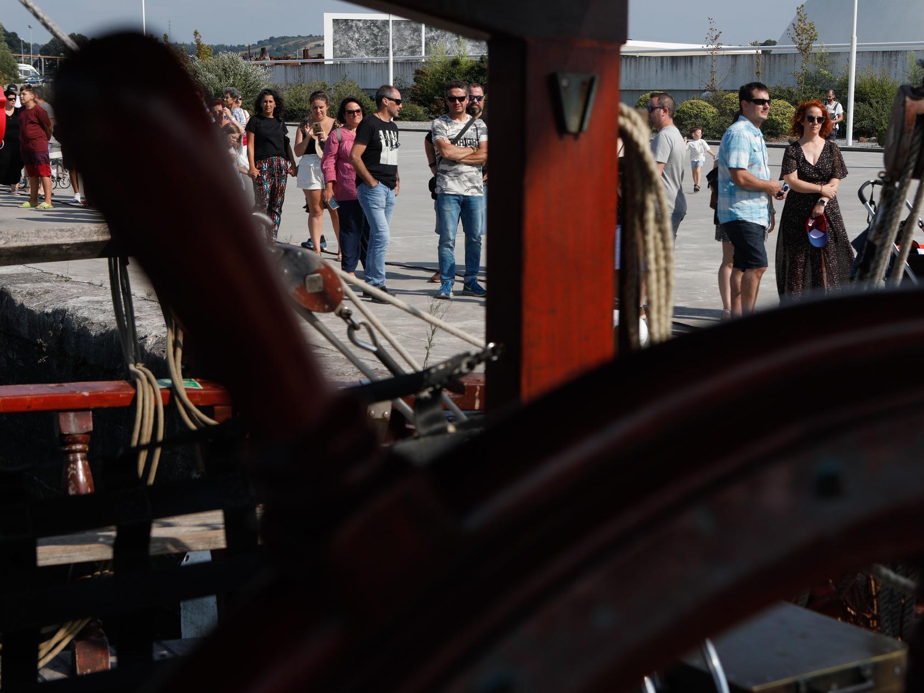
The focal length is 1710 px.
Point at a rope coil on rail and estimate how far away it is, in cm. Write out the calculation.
Pixel: (646, 223)
Edge pixels: (629, 107), (666, 339)
Size in the image = √((666 − 629)² + (339 − 107)²) = 235 px
Actual size ≈ 59.9 cm
Depth = focal length × actual size ÷ size in the image = 1710 × 59.9 ÷ 235 = 435.9 cm
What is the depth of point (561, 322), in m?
4.78
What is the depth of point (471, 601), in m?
2.69
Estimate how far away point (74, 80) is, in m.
2.63
